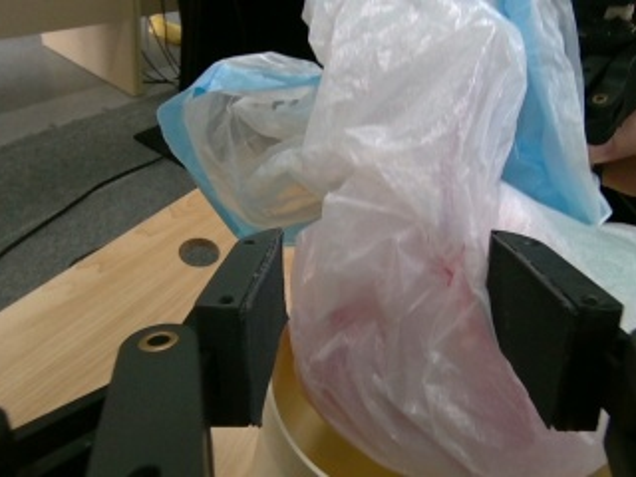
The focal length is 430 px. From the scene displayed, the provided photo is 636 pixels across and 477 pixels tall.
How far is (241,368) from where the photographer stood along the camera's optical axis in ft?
0.24

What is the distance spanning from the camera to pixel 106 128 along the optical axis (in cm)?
173.9

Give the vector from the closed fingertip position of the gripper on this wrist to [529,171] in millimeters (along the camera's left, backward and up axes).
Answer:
(-54, -28, 30)

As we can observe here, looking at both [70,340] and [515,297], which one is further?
[70,340]

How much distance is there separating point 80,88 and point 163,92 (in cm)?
33.2

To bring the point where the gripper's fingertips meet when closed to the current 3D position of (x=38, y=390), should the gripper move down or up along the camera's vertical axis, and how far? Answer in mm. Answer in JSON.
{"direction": "down", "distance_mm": 127}

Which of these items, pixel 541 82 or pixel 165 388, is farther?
pixel 541 82

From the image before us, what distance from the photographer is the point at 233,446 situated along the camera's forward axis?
1.300 feet

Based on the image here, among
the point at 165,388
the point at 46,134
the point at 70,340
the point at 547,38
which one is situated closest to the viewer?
the point at 165,388

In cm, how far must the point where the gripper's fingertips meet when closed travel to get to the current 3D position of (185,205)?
52.8

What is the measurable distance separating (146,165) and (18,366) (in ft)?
4.39

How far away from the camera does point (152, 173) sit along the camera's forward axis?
1610 millimetres

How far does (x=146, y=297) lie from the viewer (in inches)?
19.18

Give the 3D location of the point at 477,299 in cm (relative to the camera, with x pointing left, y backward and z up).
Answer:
(-3.6, -9.4, -1.4)

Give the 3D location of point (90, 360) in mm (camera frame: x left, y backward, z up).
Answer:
(215, -423, -116)

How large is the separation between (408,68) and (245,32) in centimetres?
164.6

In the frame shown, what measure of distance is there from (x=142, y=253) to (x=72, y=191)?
111.9 centimetres

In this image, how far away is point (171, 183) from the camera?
5.223ft

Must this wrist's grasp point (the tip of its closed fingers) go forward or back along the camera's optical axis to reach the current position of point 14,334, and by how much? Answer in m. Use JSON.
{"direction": "forward", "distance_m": 0.313}

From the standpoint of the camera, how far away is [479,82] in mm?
96

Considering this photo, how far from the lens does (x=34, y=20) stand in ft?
4.82

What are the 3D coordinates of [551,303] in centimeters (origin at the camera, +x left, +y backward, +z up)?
(-4.1, -7.2, -1.1)

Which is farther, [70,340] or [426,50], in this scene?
[70,340]

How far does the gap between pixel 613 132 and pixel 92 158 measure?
1.72 meters

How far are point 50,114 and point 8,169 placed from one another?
36.6 cm

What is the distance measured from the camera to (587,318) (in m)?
0.07

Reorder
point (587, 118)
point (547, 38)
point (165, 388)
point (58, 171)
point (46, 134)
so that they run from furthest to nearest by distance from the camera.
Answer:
1. point (46, 134)
2. point (58, 171)
3. point (587, 118)
4. point (547, 38)
5. point (165, 388)
